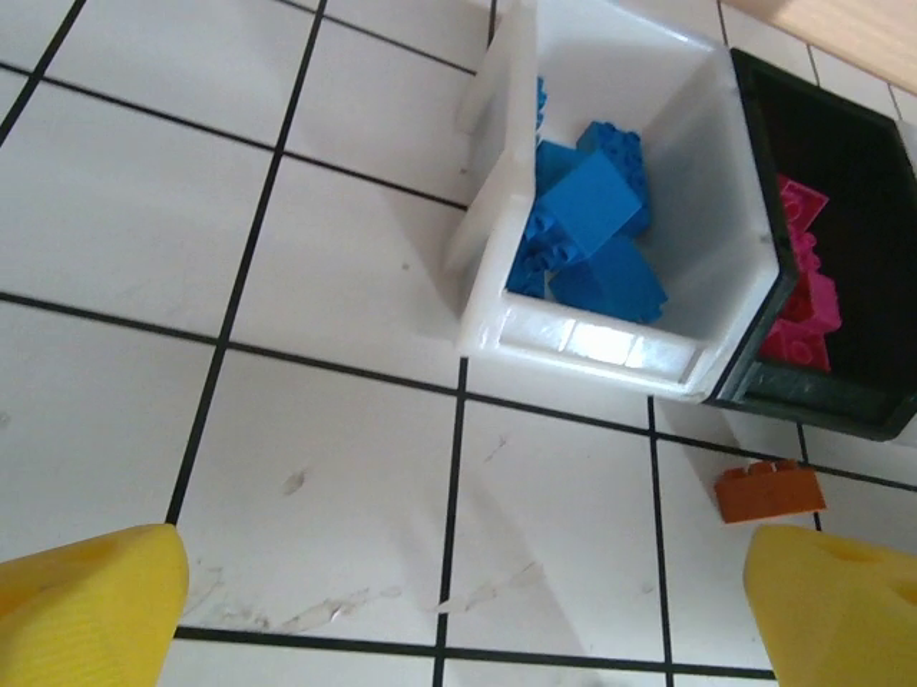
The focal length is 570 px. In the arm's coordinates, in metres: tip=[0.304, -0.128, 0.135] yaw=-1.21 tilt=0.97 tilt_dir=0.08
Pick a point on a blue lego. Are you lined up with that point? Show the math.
Blue lego: at (603, 136)
Where the gripper would land if lowered straight down: (327, 588)
Error right in the image ~ 0.123 m
Error up in the image ~ 0.232 m
Image right, in the arm's axes = (cos(yaw), sin(yaw)) = (cos(-1.21), sin(-1.21)) = (0.353, -0.936)
Image up, in the arm's axes = (-sin(yaw), cos(yaw)) = (0.936, 0.353)
Move = error right * image right + error up * image up = 0.123 * (0.353, -0.936) + 0.232 * (0.936, 0.353) = (0.261, -0.033) m
Target = tip + move = (0.304, -0.128) + (0.261, -0.033) = (0.565, -0.161) m
Length of the move = sqrt(0.261**2 + (-0.033)**2) = 0.263 m
Lined up (within 0.02 m)? 0.263 >= 0.02, so no
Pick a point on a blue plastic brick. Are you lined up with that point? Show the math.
Blue plastic brick: at (591, 203)
Where the gripper would land if lowered straight down: (327, 588)
Error right in the image ~ 0.082 m
Error up in the image ~ 0.146 m
Image right, in the arm's axes = (cos(yaw), sin(yaw)) = (cos(-1.21), sin(-1.21)) = (0.353, -0.936)
Image up, in the arm's axes = (-sin(yaw), cos(yaw)) = (0.936, 0.353)
Move = error right * image right + error up * image up = 0.082 * (0.353, -0.936) + 0.146 * (0.936, 0.353) = (0.166, -0.025) m
Target = tip + move = (0.304, -0.128) + (0.166, -0.025) = (0.470, -0.153) m
Length of the move = sqrt(0.166**2 + (-0.025)**2) = 0.168 m
Lined up (within 0.02 m)? 0.168 >= 0.02, so no
